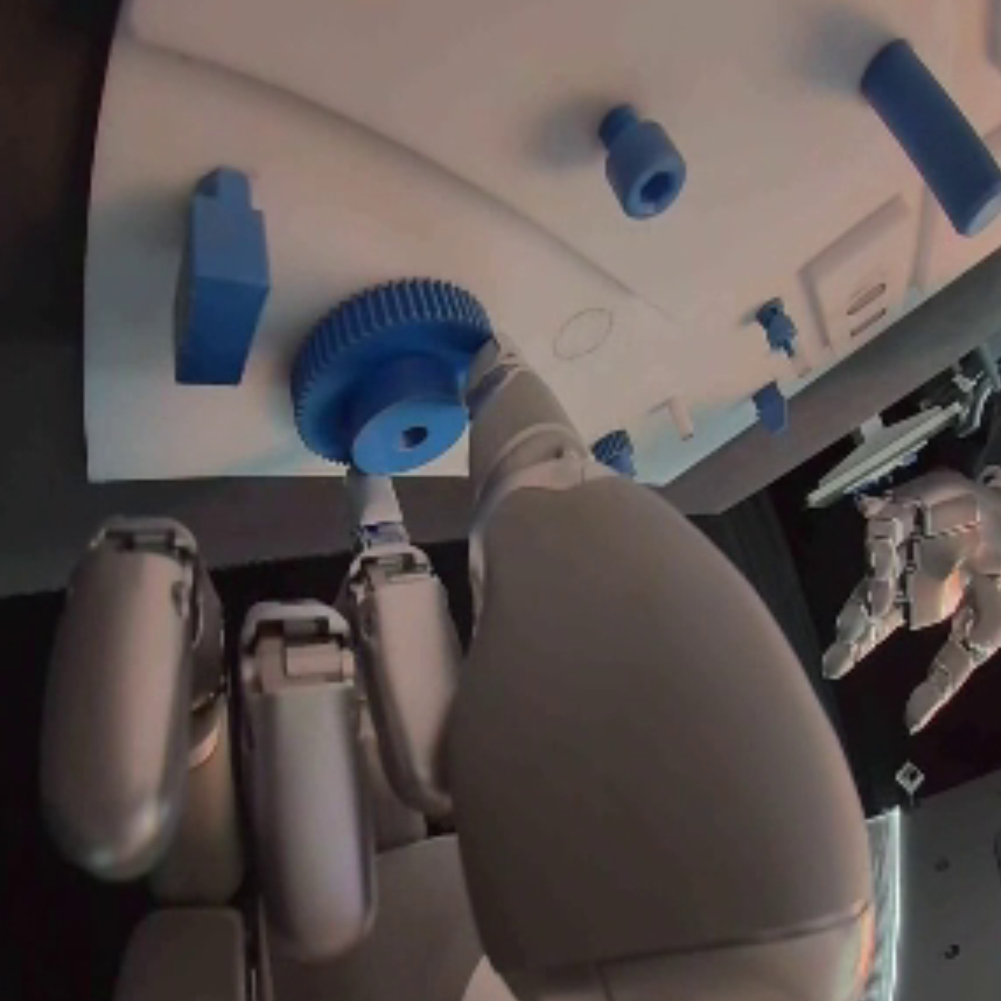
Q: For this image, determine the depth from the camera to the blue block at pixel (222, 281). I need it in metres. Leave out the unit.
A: 0.059
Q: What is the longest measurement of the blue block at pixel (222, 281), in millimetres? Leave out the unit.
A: 31
